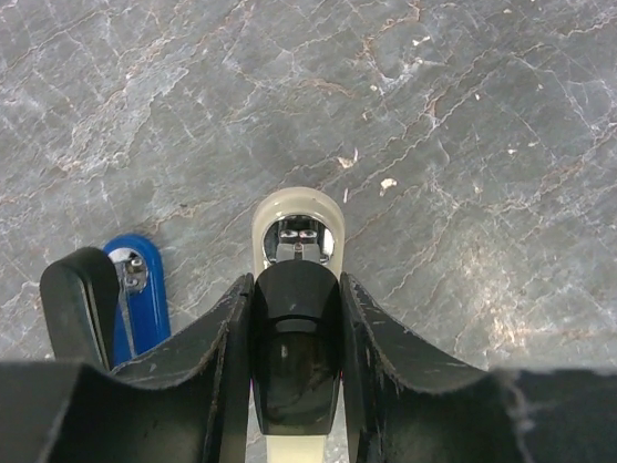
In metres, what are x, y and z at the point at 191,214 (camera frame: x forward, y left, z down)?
(0.247, 0.067, -0.010)

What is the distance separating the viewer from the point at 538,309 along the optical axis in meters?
0.223

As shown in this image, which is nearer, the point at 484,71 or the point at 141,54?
the point at 484,71

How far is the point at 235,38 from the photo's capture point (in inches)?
9.48

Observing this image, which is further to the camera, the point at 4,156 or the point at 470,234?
the point at 4,156

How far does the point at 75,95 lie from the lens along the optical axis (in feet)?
0.838

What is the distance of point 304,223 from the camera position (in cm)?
16.2

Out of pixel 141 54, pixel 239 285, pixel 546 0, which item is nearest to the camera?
pixel 239 285

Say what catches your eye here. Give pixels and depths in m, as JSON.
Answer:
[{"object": "beige stapler", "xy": [298, 198], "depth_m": 0.167}, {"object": "blue stapler", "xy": [140, 297], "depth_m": 0.243}]

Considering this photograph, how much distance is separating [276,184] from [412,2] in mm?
120

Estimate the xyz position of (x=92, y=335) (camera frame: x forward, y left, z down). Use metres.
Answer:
(0.196, 0.099, 0.047)

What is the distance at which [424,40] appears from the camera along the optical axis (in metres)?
0.227

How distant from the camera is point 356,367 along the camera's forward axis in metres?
0.110

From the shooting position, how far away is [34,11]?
258 mm

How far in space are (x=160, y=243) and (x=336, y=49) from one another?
0.147 meters

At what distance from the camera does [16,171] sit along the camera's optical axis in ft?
0.860

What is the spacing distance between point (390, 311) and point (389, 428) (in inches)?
6.43

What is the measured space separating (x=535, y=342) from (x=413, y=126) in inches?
5.06
